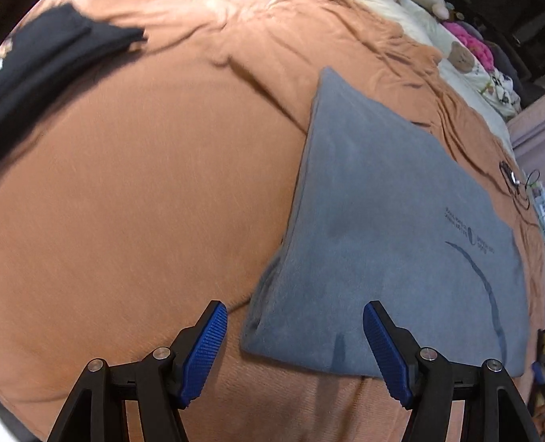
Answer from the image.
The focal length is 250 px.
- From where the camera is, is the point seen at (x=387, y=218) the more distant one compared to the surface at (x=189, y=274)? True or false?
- true
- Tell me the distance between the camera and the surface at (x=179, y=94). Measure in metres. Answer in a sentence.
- Seen from the camera, the surface at (x=179, y=94) lies at a depth of 0.19 meters.
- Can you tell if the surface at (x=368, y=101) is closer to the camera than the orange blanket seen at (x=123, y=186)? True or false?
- false
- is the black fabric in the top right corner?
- no, the black fabric is in the top left corner.
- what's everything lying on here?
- a wrinkled, orange-tan cloth that looks like a sheet or blanket.
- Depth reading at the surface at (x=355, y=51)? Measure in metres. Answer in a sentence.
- From the viewpoint of this photo, the surface at (x=355, y=51) is 0.38 meters away.
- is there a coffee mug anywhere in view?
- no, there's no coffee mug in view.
